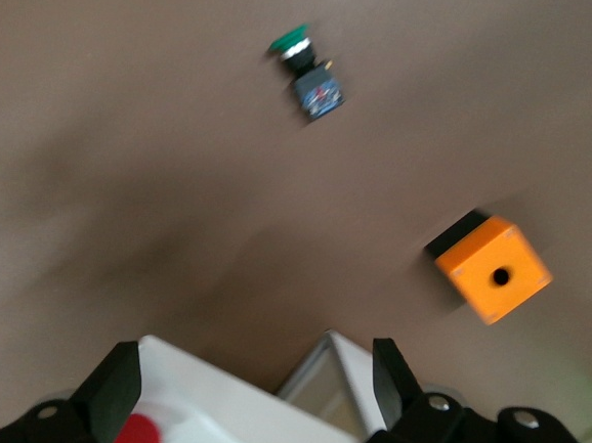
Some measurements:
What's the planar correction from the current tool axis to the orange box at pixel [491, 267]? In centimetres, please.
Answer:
21 to the right; 3 down
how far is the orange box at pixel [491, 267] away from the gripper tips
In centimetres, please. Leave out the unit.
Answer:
30
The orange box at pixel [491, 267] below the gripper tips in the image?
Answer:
no
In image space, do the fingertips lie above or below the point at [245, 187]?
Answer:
below
